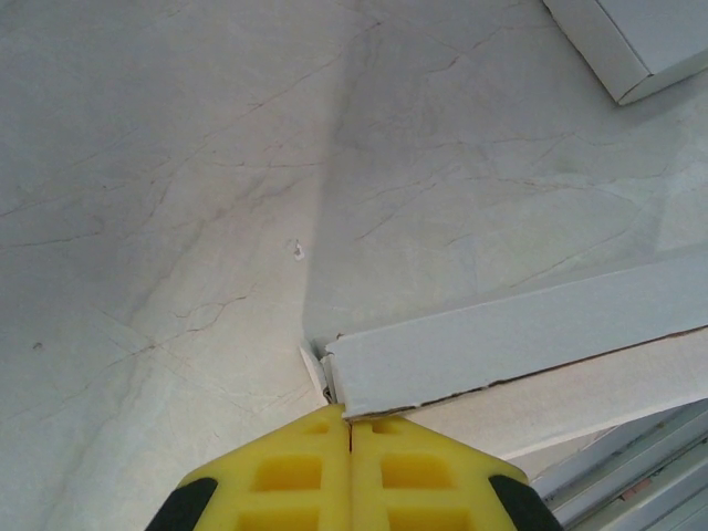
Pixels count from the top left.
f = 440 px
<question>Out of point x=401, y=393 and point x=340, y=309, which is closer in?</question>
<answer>Point x=401, y=393.</answer>
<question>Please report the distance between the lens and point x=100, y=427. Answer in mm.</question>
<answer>It's about 207 mm away.</answer>
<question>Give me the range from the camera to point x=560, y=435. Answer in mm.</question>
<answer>It's 90 mm away.</answer>
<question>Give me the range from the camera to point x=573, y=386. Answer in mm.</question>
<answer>Point x=573, y=386 sits about 89 mm away.</answer>
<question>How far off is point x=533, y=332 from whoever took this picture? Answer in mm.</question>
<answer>95 mm.</answer>
